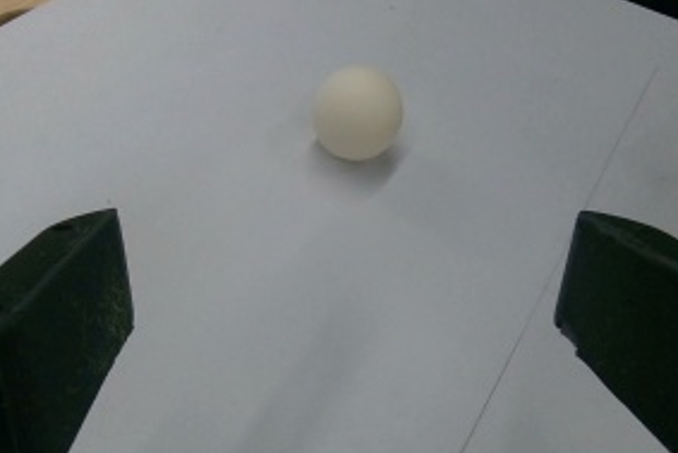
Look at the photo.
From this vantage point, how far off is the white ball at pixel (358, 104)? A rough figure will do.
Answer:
21 cm
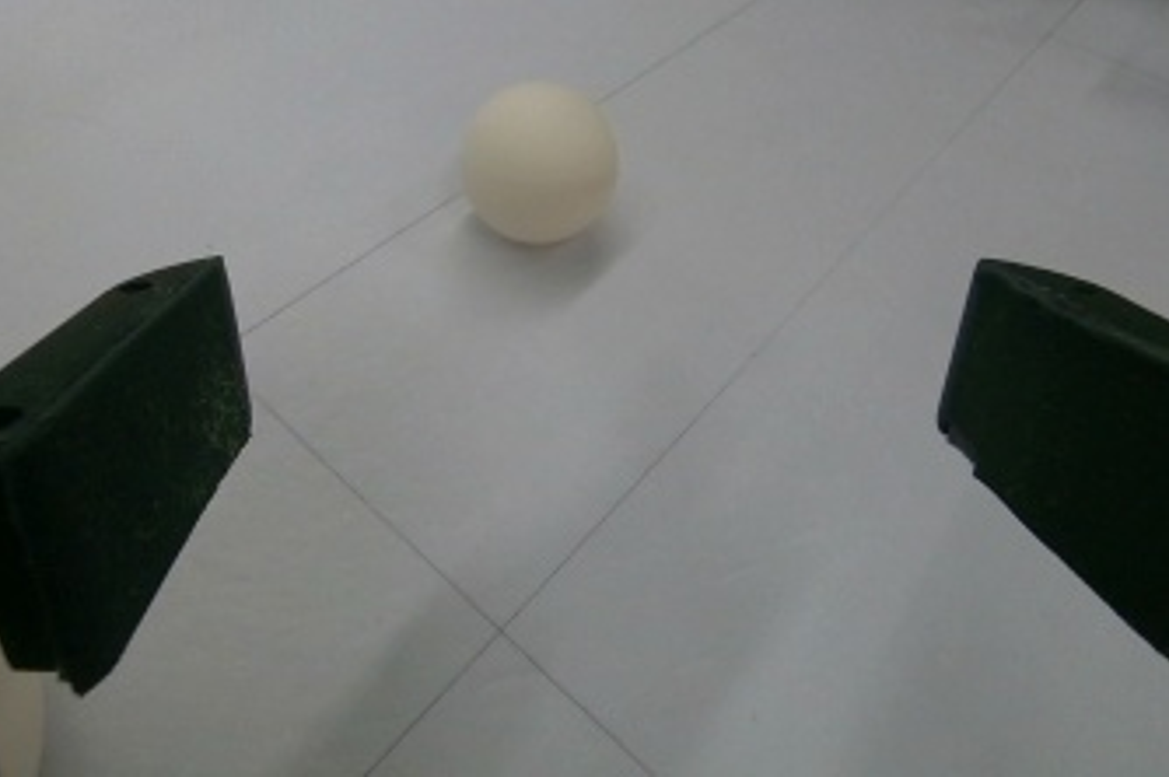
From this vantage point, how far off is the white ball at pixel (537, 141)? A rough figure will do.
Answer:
18 cm
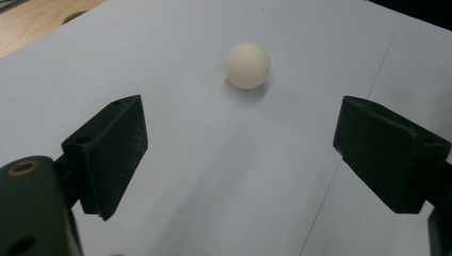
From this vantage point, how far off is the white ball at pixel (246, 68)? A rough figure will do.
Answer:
19 cm
